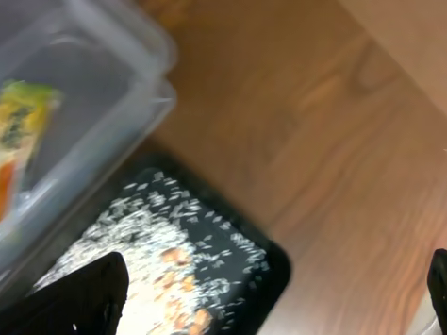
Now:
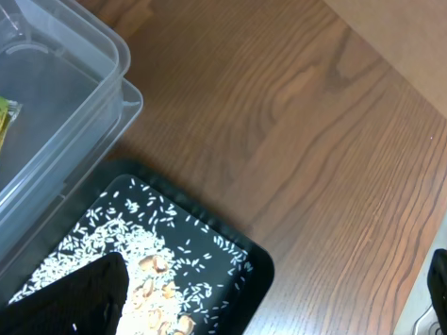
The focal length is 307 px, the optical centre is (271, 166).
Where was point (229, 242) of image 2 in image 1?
[248, 241]
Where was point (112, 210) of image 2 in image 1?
[140, 201]
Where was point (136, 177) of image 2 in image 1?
[162, 171]
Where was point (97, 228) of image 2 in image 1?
[124, 218]
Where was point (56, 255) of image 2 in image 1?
[84, 240]
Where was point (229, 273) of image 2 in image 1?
[247, 270]
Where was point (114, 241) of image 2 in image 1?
[140, 231]
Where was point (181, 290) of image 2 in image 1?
[200, 284]
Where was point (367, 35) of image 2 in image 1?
[389, 48]
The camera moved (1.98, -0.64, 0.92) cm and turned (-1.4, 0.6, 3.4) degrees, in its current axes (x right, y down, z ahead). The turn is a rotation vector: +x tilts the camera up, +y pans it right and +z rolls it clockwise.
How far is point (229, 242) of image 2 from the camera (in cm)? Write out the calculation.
Match in image 1: (248, 241)
Lens distortion: small
Corrected for the turn = (248, 241) rotated by (1.4, -0.6, -3.4) degrees = (249, 234)
Shift in x = 249 - 229 = 20 px
Pixels from centre = 249 - 271 = -22 px
Depth = (focal length * move right - pixels from centre * move ahead) / shift = (307 * 1.98 - (-22) * 0.92) / 20 = (607.86 - (-20.24)) / 20 = 628.1 / 20 = 31.4 cm
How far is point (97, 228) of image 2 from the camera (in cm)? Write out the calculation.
Match in image 1: (124, 218)
Lens distortion: small
Corrected for the turn = (124, 218) rotated by (1.4, -0.6, -3.4) degrees = (124, 219)
Shift in x = 124 - 97 = 27 px
Pixels from centre = 124 - 271 = -147 px
Depth = (focal length * move right - pixels from centre * move ahead) / shift = (307 * 1.98 - (-147) * 0.92) / 27 = (607.86 - (-135.24)) / 27 = 743.1 / 27 = 27.5 cm
